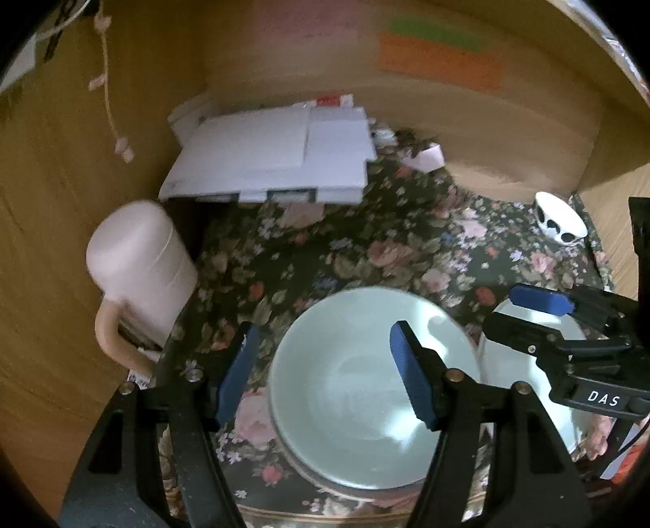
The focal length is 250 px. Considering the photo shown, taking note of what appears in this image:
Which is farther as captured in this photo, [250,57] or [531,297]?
[250,57]

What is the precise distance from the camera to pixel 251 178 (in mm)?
205

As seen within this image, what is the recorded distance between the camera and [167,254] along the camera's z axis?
0.155m

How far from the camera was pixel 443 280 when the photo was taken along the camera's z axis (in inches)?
10.76

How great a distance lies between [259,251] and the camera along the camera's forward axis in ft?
0.993

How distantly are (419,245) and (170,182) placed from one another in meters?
0.307

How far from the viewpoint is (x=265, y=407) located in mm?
178

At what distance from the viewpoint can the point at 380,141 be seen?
10.38 inches

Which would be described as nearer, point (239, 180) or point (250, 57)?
point (239, 180)

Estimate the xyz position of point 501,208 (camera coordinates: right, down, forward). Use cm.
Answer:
(35.0, -10.5, 39.5)

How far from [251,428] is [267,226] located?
0.217m

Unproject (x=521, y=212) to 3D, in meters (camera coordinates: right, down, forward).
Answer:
(0.405, -0.101, 0.389)

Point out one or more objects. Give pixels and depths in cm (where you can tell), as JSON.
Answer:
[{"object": "pale green bowl", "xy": [366, 386]}, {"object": "pink mug", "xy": [138, 272], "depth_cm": 13.4}]

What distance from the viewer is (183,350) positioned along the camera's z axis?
0.172m

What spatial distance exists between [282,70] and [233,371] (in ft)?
1.239

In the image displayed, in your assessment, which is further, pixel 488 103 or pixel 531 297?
pixel 488 103

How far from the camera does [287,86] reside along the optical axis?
30.0 cm
